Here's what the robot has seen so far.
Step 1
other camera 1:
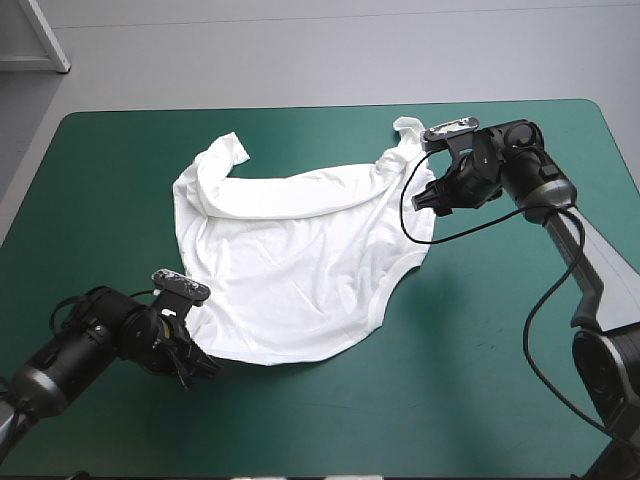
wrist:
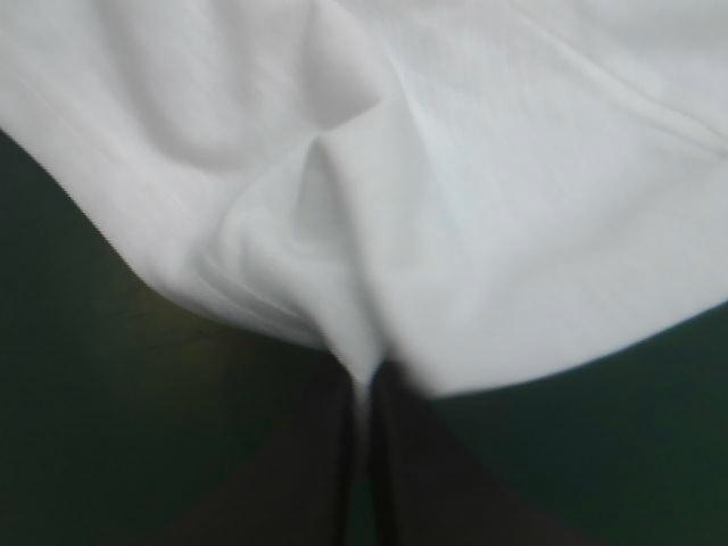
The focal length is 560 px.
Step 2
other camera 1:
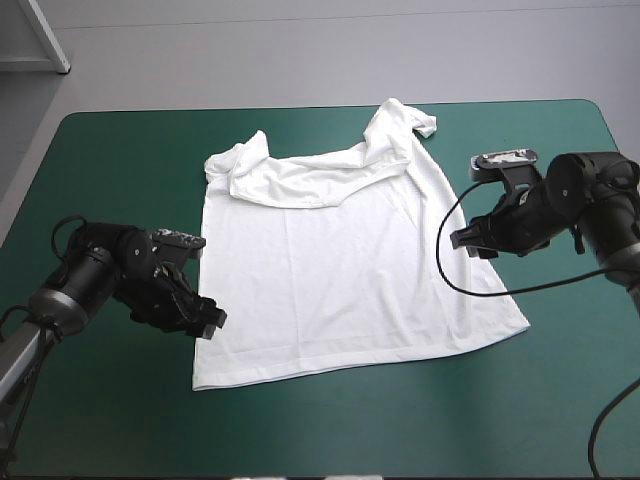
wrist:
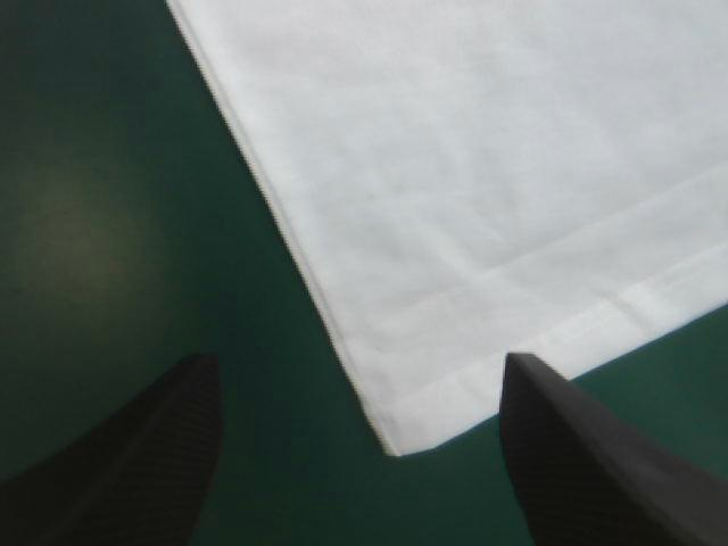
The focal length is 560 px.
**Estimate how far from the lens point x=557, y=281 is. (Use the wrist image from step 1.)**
15.4cm.

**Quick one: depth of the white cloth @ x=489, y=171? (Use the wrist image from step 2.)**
19.7cm.

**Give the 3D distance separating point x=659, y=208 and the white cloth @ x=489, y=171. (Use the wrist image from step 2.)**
6.4cm.

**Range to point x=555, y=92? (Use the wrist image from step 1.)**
15.8cm.

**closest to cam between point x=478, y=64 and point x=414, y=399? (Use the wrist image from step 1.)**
Point x=414, y=399.

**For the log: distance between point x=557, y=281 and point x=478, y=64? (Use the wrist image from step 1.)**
6.4cm.

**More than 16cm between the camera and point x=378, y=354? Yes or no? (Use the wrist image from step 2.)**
Yes.

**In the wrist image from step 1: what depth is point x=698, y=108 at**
15.9cm.

